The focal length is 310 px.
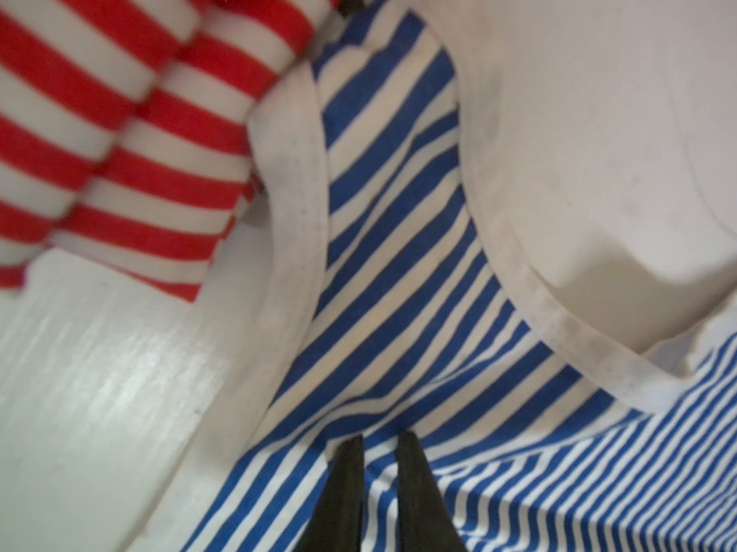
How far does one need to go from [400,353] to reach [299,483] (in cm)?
5.0

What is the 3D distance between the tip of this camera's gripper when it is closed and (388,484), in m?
0.015

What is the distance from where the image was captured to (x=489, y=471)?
110mm

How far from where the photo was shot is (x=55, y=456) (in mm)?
83

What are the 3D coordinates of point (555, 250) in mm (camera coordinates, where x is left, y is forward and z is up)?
(-59, 94, 8)

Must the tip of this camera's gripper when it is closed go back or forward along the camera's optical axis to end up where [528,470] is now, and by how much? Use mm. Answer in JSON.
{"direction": "forward", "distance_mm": 20}

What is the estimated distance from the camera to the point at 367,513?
0.333 ft

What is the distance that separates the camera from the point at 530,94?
0.081 metres

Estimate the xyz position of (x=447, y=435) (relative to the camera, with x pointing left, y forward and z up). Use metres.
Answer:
(-0.026, 0.101, -0.049)

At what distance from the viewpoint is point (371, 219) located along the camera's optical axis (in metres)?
0.081

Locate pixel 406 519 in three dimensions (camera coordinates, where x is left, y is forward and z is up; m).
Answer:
(-0.008, 0.066, -0.049)

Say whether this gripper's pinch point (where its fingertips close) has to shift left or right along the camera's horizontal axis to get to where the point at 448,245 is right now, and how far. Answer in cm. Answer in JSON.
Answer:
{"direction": "right", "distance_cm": 1.9}

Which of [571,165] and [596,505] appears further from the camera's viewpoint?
[596,505]

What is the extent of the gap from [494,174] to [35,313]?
0.117m

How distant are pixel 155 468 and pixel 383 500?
0.224ft

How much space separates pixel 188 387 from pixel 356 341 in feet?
0.151

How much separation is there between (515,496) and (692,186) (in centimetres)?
12.1

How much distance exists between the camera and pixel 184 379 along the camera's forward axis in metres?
0.084

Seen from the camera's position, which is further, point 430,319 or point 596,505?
point 596,505

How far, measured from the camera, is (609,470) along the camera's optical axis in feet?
0.401

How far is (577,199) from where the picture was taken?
0.299 ft

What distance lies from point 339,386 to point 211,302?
4.1cm

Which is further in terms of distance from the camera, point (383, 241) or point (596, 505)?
point (596, 505)

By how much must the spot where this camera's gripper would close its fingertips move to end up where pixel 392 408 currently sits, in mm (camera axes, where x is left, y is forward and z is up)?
(-4, 2, 12)

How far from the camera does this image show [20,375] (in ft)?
0.252
